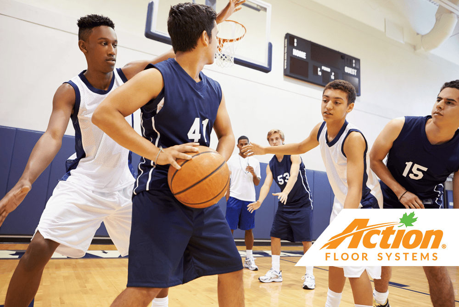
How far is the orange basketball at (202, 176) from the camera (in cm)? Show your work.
Endpoints: (199, 146), (199, 208)
Real span ~ 25.7 cm
Apparent span = 208 - 146 = 62 px
Focal length ~ 320 px
Depth = focal length * real span / apparent span = 320 * 25.7 / 62 = 132.6 cm
